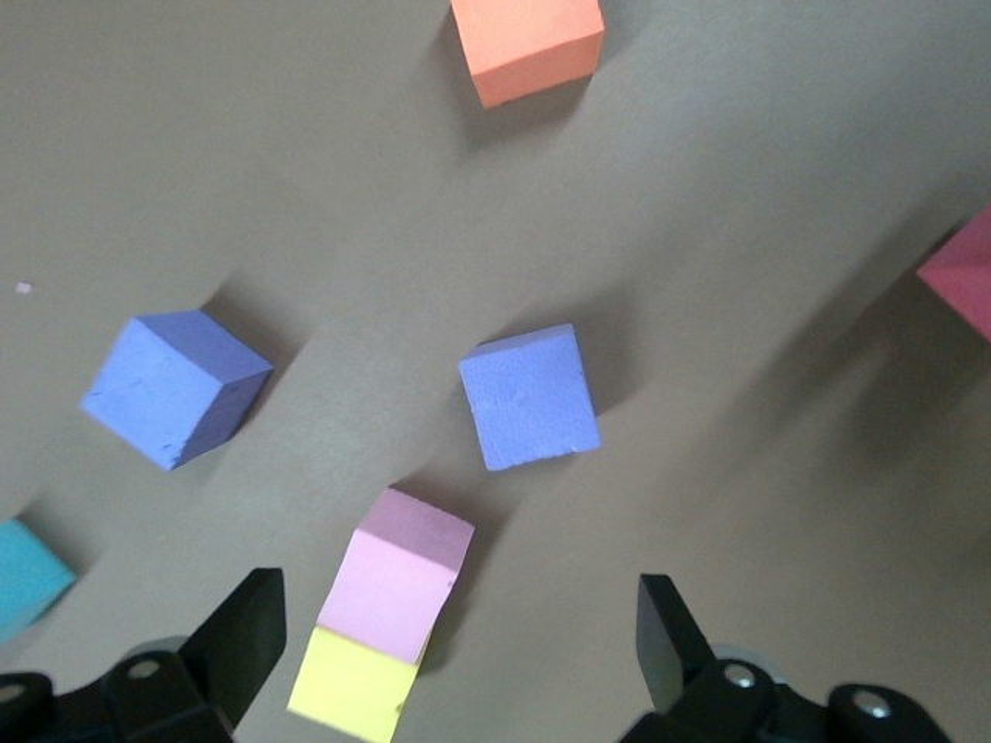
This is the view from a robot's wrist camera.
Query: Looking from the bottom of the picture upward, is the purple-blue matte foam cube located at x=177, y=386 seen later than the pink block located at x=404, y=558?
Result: yes
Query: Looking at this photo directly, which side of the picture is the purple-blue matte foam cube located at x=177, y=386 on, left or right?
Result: left
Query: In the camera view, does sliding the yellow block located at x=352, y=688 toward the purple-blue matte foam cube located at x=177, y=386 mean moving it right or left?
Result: left
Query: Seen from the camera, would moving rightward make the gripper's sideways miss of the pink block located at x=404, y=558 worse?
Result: yes
